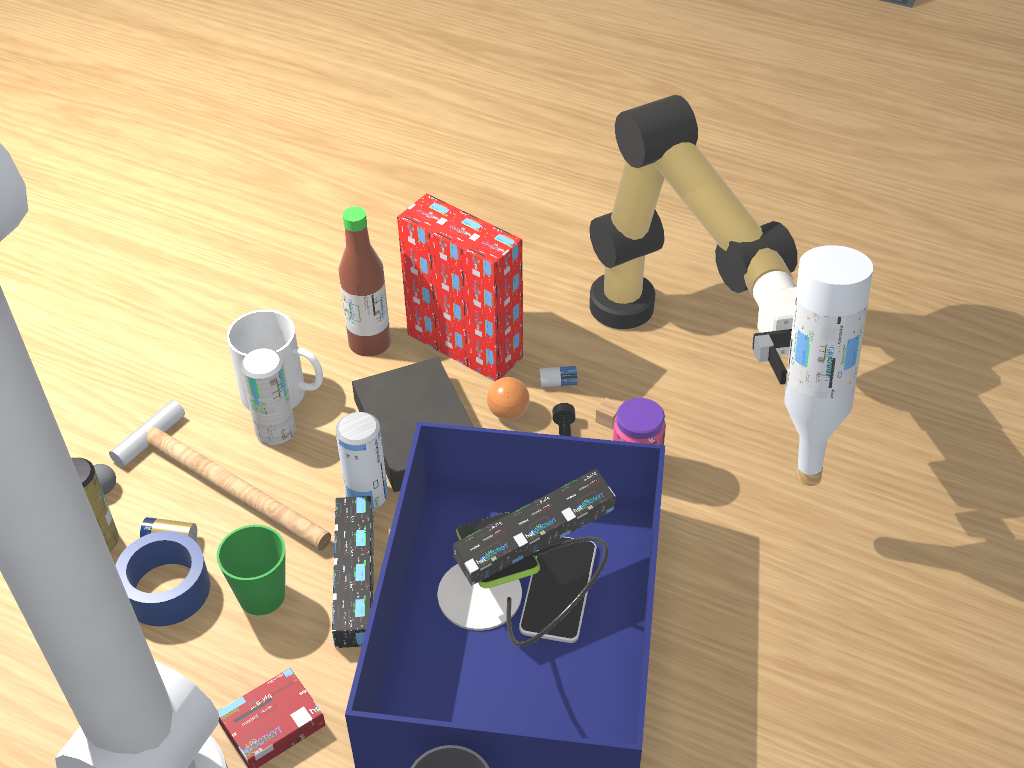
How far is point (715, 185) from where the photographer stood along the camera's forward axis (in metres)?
1.66

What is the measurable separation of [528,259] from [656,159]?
0.41 meters

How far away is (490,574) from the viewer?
152.8cm

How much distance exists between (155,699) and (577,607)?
517 millimetres

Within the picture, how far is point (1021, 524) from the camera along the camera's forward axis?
166.2 centimetres

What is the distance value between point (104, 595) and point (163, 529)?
1.657 feet

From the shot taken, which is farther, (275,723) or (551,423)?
(551,423)

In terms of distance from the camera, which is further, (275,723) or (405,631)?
(405,631)

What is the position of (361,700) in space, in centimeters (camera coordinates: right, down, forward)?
(-15.8, 33.2, 140.7)

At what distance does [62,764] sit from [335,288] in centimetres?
85.8

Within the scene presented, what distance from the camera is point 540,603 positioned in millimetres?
1575

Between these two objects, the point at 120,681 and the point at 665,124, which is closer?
the point at 120,681

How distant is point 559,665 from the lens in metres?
1.53

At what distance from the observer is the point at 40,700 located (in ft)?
4.94

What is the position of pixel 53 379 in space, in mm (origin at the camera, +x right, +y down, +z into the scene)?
(-631, -6, 1849)

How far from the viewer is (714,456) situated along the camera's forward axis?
1.74m

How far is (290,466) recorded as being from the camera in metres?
1.74
